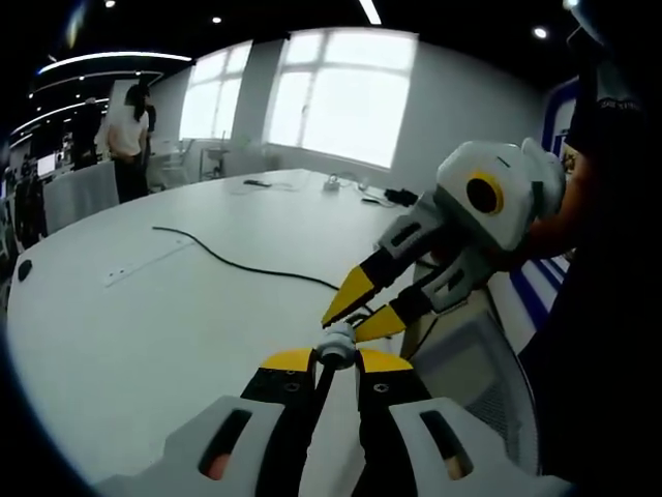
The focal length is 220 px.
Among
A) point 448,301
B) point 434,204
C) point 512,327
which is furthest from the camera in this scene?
point 512,327

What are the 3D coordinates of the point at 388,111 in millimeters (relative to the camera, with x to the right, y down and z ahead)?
(583, -1537, 2007)

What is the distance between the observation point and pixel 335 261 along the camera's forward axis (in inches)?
23.48

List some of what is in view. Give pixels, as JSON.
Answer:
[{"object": "cable gland", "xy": [336, 347]}]

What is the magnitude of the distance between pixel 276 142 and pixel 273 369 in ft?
10.17

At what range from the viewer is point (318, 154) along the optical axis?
97.39 inches

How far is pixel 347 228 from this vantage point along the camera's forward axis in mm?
835

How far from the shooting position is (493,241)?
4.62 inches

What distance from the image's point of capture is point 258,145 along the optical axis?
2.70 meters

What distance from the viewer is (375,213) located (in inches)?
44.41

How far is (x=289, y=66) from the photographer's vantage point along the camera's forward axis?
216.5 cm

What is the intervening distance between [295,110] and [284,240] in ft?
8.34

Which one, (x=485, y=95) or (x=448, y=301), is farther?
(x=485, y=95)

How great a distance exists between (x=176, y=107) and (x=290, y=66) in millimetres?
3009

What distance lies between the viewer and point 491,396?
0.16 m

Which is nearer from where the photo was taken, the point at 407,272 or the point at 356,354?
the point at 356,354

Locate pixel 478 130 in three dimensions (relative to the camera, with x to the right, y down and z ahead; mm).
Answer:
(1478, -1242, 1656)

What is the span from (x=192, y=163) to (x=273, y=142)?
139.4 centimetres
